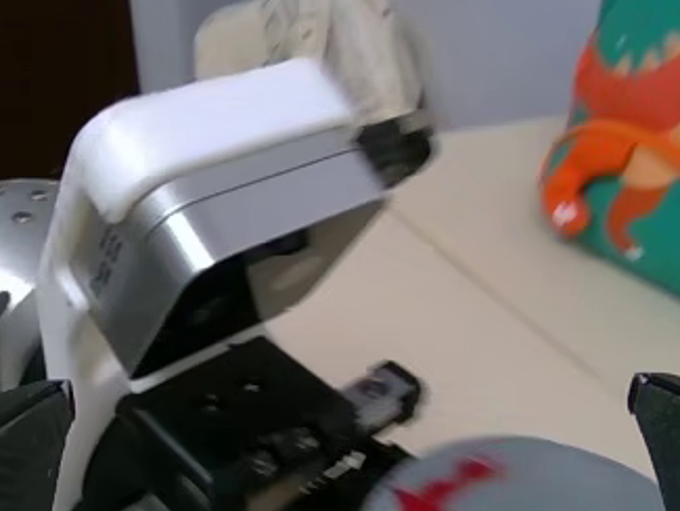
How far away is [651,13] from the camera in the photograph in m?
0.468

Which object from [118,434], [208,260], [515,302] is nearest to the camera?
[208,260]

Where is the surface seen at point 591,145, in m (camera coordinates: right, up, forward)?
(0.143, 0.062, 0.488)

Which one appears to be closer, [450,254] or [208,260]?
[208,260]

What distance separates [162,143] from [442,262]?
400mm

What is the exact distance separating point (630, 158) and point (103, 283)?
396 millimetres

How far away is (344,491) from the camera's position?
15.7cm

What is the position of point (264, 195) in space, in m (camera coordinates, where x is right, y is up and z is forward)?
(-0.011, 0.008, 0.115)

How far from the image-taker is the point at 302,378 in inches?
6.30

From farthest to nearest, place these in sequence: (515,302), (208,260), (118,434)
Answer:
(515,302) → (118,434) → (208,260)

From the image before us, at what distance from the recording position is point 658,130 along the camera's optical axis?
461 mm

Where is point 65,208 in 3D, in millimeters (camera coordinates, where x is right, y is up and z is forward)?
(-44, 8, 130)

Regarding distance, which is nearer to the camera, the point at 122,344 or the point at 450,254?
the point at 122,344

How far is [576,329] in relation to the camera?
441 mm

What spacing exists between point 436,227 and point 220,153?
0.433 meters

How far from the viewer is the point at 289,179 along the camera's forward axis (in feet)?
0.387

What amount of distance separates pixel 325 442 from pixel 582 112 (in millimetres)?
411

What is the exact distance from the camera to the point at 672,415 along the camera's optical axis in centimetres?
9.5

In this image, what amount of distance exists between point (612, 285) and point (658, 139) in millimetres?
84

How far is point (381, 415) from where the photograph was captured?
16.1cm

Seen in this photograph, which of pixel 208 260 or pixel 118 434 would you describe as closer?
pixel 208 260

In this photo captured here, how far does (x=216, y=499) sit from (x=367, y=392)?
44mm

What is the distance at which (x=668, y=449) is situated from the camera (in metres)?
0.095
